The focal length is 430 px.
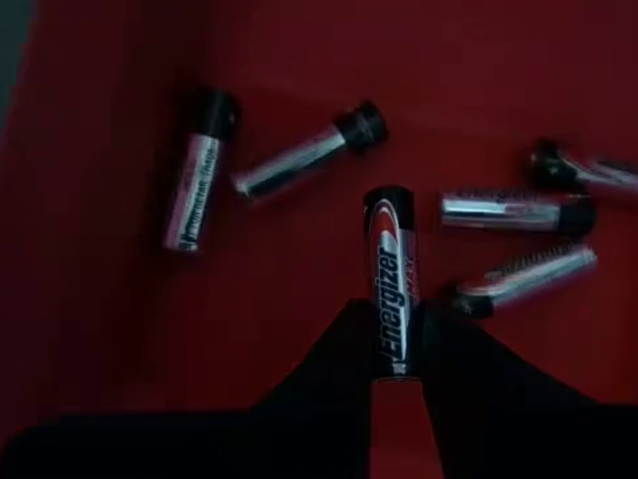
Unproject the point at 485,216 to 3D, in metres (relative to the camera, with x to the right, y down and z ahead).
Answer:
(0.052, -0.007, 0.129)

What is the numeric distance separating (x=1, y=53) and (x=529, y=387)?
6.94 inches

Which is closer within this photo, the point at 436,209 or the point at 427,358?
the point at 427,358

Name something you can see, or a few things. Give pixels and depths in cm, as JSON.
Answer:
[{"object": "battery", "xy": [388, 280], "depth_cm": 9.5}]

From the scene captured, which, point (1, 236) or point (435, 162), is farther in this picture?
point (435, 162)

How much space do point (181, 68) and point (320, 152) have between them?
0.05m

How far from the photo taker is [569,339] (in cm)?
13.4

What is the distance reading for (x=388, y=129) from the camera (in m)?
0.14

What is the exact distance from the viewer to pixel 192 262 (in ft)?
0.45

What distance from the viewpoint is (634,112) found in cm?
14.1

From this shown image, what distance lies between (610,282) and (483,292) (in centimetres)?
5.0

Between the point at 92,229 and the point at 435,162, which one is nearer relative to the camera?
the point at 92,229

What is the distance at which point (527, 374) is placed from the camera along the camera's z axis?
6.4 centimetres

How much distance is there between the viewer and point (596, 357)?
5.27 inches

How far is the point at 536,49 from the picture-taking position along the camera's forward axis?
14.3 cm

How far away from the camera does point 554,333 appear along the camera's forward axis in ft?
0.44

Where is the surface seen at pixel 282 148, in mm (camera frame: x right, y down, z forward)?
(-11, -29, 140)
